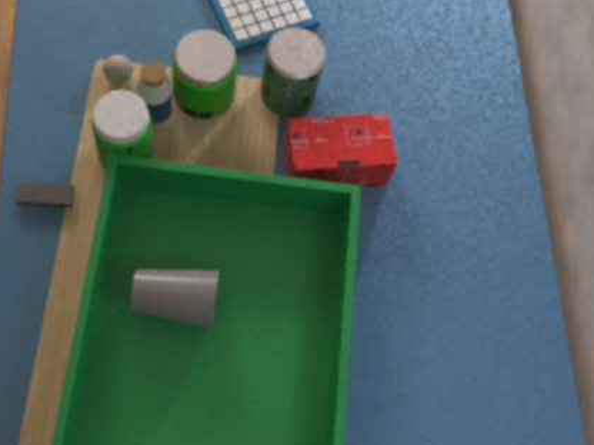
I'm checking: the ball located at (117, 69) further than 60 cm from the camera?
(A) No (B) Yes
B
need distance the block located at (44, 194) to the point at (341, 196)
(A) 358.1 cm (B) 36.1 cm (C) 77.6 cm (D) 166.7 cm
B
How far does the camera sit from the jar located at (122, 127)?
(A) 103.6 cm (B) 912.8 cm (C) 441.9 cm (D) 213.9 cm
A
